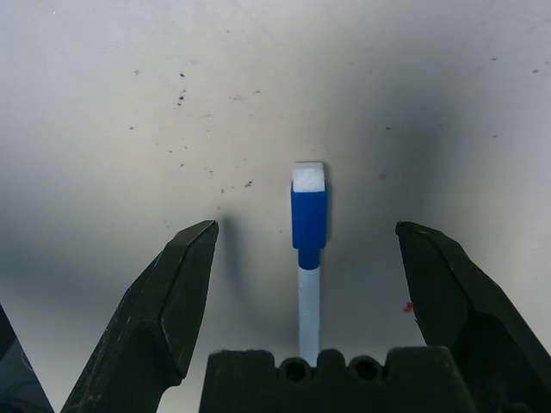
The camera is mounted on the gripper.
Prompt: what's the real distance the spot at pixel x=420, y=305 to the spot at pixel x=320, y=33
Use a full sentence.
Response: The 3D distance between the spot at pixel x=420, y=305 and the spot at pixel x=320, y=33 comes to 89 mm.

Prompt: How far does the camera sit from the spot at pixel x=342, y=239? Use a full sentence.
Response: The depth of the spot at pixel x=342, y=239 is 133 mm.

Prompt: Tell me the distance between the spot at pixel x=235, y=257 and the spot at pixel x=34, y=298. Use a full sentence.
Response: The spot at pixel x=235, y=257 and the spot at pixel x=34, y=298 are 103 mm apart.

